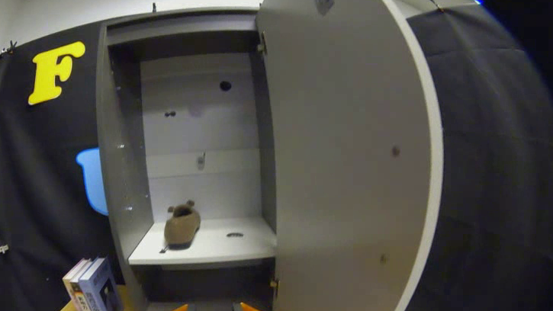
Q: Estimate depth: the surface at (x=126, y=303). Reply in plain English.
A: The surface at (x=126, y=303) appears at a camera distance of 57 centimetres.
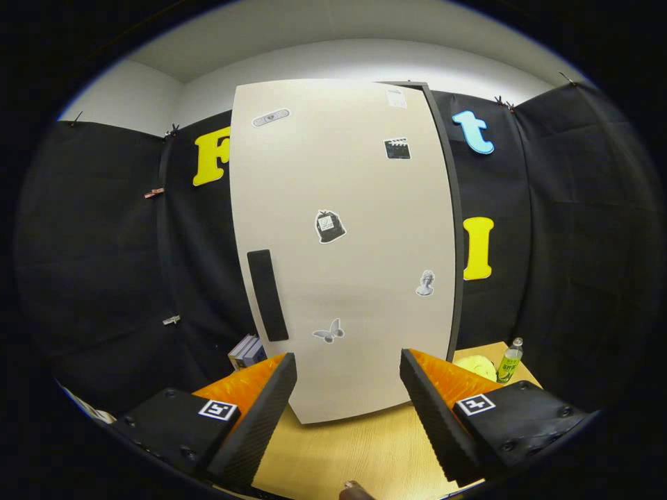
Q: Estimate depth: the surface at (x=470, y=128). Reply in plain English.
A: The surface at (x=470, y=128) appears at a camera distance of 74 centimetres.
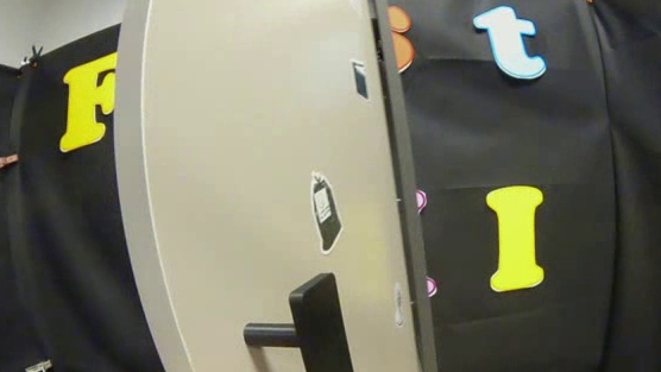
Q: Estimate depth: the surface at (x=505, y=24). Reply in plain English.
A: The surface at (x=505, y=24) appears at a camera distance of 93 centimetres.
